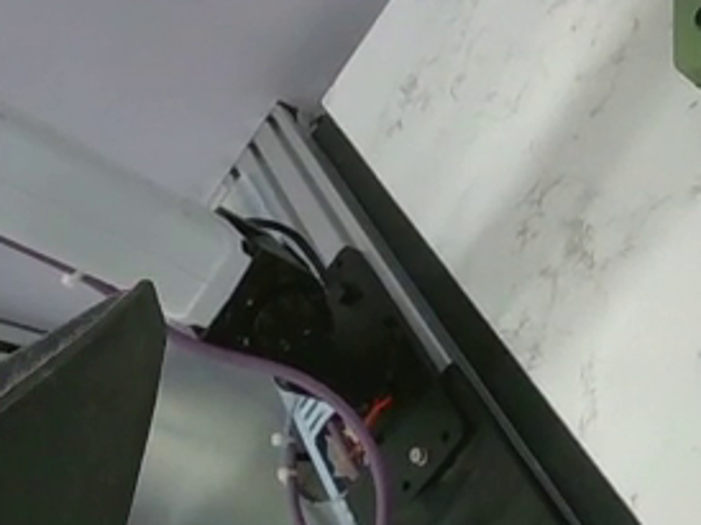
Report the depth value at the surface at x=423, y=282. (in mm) roughly 680 mm
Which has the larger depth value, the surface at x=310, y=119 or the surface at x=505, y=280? the surface at x=310, y=119
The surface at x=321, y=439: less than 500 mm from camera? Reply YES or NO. NO
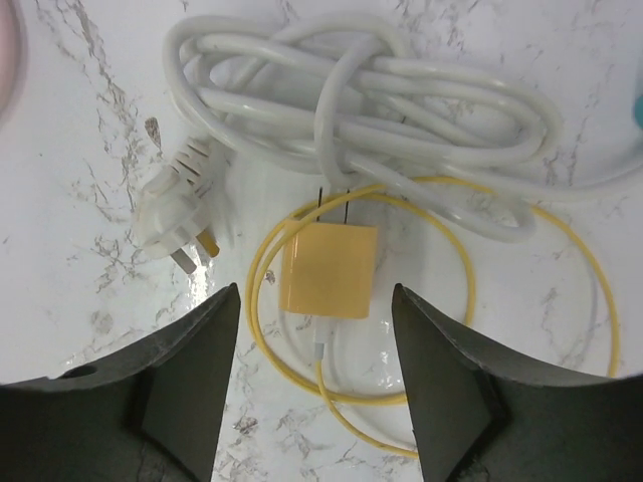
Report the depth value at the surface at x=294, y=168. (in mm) roughly 168 mm
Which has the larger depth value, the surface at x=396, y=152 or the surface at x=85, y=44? the surface at x=85, y=44
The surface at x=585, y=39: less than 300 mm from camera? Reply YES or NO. YES
